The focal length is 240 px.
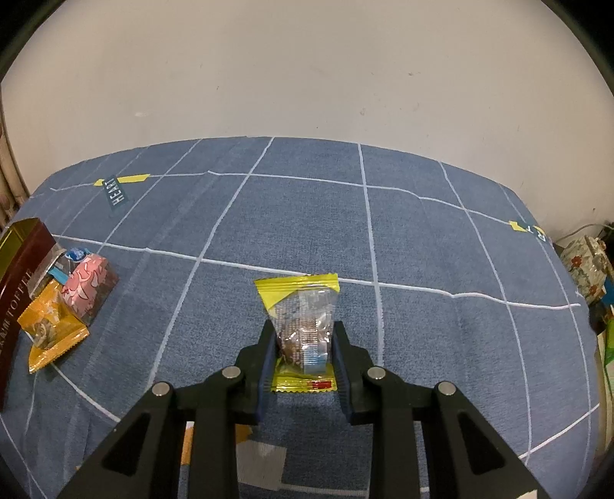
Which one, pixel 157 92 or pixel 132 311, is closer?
pixel 132 311

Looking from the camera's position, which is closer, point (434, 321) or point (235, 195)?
point (434, 321)

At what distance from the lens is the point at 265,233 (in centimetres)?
17.9

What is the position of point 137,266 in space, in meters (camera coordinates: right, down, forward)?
(-0.131, 0.001, 0.155)

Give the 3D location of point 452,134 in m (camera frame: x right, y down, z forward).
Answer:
(0.221, -0.193, 0.254)

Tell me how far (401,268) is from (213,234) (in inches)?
5.74

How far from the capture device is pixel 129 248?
0.168m

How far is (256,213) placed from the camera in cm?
19.5

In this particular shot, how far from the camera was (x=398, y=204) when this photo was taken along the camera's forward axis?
0.211m

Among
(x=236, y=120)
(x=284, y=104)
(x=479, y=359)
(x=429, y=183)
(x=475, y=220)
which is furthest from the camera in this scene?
(x=236, y=120)

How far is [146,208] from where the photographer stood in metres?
0.205

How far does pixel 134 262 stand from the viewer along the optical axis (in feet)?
0.516

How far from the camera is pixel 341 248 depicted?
0.170 meters

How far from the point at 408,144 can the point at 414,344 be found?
29.2 centimetres

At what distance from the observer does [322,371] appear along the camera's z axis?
0.099 m

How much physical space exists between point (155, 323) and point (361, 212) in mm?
184

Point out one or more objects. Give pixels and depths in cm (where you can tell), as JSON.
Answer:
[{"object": "yellow-edged clear snack packet", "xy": [301, 307]}, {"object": "blue gridded cloth", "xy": [422, 250], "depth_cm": 17.2}]
